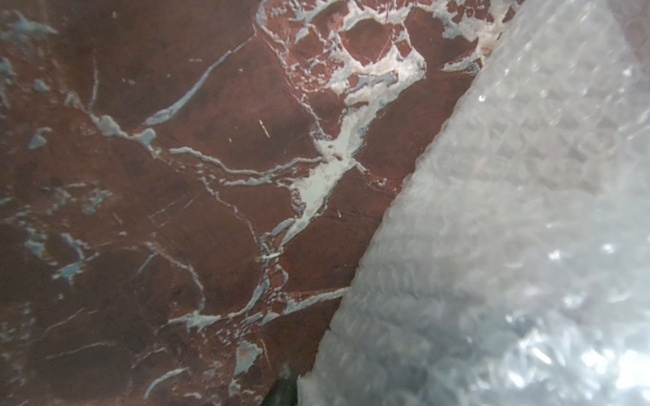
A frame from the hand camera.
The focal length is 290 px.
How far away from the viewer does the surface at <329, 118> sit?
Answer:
From the viewpoint of this photo, the surface at <329, 118> is 14.1 cm away.
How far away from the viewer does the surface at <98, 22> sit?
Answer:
From the viewpoint of this photo, the surface at <98, 22> is 13.4 cm away.
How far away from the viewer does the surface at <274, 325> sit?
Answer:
From the viewpoint of this photo, the surface at <274, 325> is 13.2 cm away.
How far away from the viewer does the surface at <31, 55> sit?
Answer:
From the viewpoint of this photo, the surface at <31, 55> is 13.0 cm away.
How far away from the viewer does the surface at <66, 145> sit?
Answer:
From the viewpoint of this photo, the surface at <66, 145> is 12.9 cm away.
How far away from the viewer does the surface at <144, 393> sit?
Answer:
From the viewpoint of this photo, the surface at <144, 393> is 12.6 cm away.
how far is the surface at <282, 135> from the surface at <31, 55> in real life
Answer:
In the real scene, the surface at <31, 55> and the surface at <282, 135> are separated by 9.9 cm, point to point.
